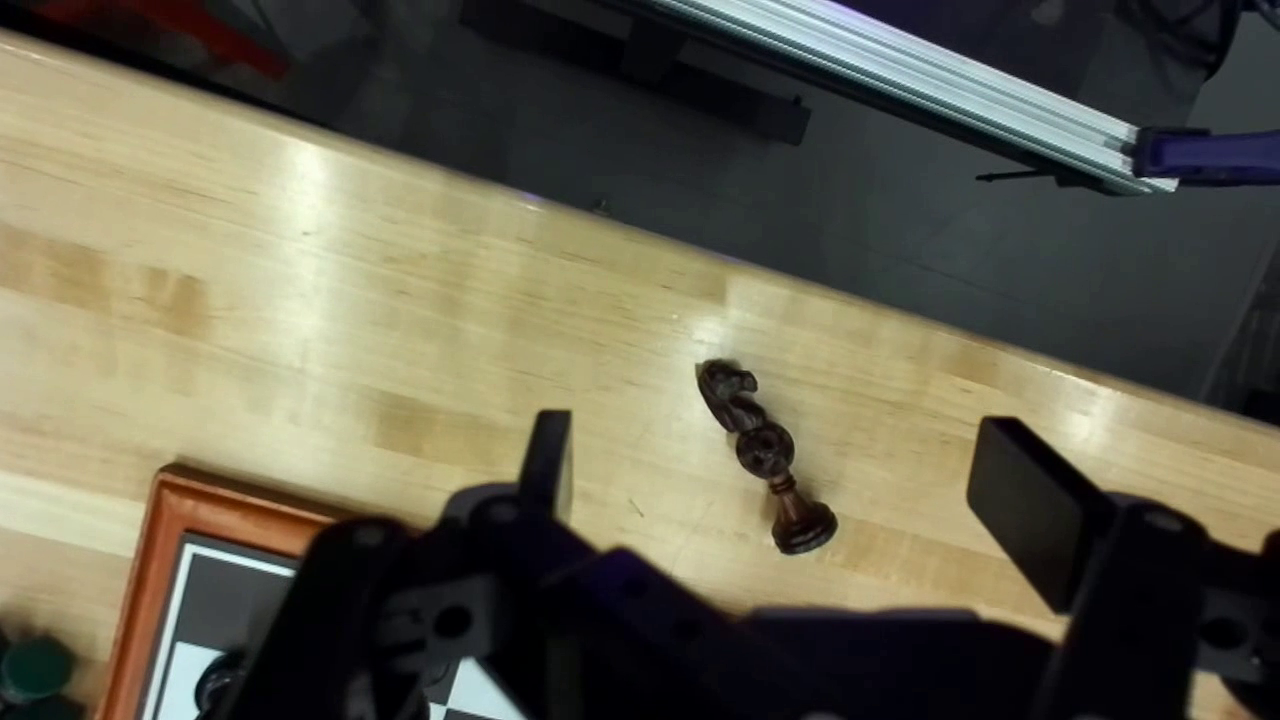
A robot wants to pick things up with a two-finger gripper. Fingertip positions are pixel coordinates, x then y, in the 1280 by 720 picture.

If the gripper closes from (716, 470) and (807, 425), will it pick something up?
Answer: Yes

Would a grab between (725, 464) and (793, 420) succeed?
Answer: Yes

